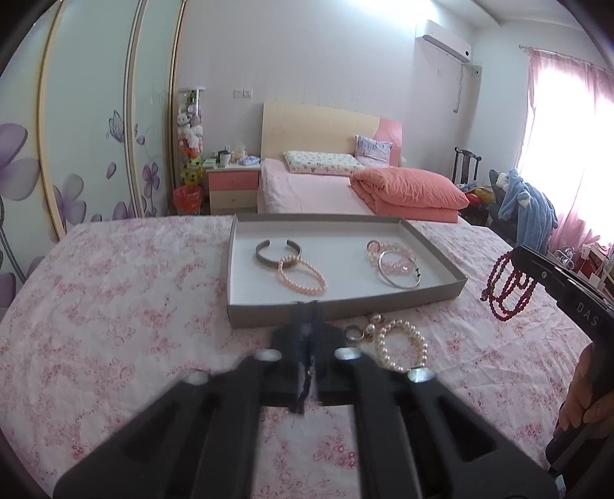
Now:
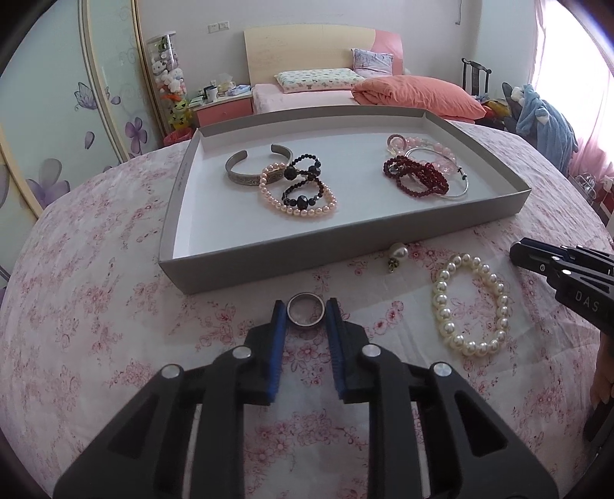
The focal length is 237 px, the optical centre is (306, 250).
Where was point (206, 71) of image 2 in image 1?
[224, 134]
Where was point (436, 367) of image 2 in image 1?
on the gripper
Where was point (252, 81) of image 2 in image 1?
[262, 154]
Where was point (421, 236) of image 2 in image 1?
[379, 310]
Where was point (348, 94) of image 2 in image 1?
[347, 181]
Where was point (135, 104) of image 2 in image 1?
[156, 148]
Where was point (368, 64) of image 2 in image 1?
[369, 152]
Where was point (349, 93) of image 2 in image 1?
[348, 180]
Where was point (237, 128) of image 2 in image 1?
[263, 220]
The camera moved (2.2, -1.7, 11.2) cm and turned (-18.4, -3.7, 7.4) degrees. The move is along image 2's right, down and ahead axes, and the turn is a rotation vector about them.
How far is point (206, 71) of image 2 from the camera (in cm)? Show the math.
Match in image 1: (224, 134)
Lens distortion: too large to triangulate
Depth by eye ~ 145.4 cm
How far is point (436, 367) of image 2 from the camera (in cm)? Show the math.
Match in image 1: it moves with the camera, so can't triangulate
Depth by eye ~ 6.3 cm
